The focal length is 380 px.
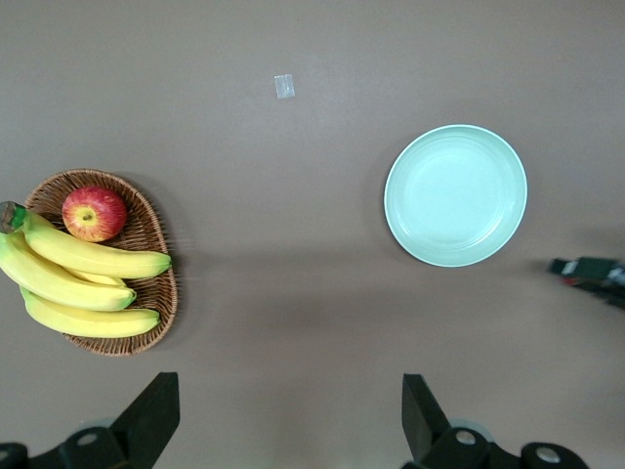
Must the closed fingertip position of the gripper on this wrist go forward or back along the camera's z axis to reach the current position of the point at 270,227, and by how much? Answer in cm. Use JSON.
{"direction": "forward", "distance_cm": 38.6}

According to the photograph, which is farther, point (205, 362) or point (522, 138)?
point (205, 362)

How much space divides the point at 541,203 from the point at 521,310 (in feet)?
0.532

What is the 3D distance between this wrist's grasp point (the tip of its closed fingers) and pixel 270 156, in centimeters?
41.1

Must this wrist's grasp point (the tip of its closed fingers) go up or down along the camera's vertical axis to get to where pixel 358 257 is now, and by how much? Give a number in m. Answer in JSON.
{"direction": "up", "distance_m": 0.035}

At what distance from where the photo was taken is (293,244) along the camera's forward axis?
0.555 meters

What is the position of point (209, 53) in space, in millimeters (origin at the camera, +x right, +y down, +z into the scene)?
(-143, -249, 506)

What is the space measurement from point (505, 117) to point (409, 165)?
0.483 ft

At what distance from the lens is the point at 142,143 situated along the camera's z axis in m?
0.529

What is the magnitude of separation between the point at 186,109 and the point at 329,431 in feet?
1.769

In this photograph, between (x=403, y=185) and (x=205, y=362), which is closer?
(x=403, y=185)

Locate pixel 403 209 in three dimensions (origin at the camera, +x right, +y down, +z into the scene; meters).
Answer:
(0.125, -0.041, 0.536)

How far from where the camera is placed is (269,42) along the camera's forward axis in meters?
0.503

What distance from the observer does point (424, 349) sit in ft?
1.915

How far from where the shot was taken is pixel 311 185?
538 mm

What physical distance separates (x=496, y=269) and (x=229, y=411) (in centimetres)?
47.2

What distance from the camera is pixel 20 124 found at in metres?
0.526

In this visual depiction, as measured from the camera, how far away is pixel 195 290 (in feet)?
1.868

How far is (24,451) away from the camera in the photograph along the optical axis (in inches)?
3.86

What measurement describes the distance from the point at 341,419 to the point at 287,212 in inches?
13.61

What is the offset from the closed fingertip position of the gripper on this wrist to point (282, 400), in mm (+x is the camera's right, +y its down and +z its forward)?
(-42, 196, 439)

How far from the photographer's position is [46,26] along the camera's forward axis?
50.2cm

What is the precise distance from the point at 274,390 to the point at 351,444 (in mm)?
157

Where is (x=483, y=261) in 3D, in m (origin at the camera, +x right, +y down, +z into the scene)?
(0.249, 0.033, 0.557)
